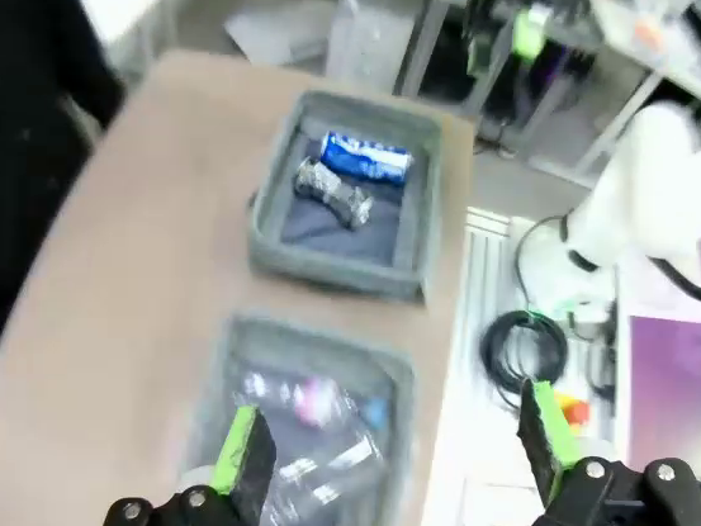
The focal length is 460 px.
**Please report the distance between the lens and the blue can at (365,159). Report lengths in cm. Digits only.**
65.7

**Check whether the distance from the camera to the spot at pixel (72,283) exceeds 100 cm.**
No.

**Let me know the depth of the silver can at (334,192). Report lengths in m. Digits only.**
0.631

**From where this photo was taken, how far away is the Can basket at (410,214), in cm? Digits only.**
67.4

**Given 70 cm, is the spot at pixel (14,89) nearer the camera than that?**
Yes.

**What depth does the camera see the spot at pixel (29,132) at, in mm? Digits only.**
510

